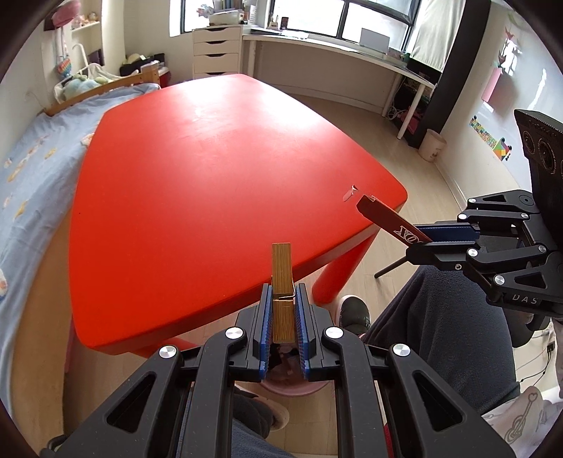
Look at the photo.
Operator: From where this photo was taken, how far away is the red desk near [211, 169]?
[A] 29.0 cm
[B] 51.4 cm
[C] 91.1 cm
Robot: [A] 29.0 cm
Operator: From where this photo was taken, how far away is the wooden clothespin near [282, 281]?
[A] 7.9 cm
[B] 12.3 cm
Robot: [B] 12.3 cm
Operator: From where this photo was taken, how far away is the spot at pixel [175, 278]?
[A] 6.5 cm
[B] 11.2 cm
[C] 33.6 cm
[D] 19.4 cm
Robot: [D] 19.4 cm
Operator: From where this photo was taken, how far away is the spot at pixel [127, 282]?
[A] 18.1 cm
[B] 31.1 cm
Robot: [A] 18.1 cm
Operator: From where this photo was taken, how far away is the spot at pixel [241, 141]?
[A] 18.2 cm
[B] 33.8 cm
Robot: [B] 33.8 cm
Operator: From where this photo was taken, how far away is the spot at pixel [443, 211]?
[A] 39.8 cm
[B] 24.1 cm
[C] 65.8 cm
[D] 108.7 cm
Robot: [D] 108.7 cm
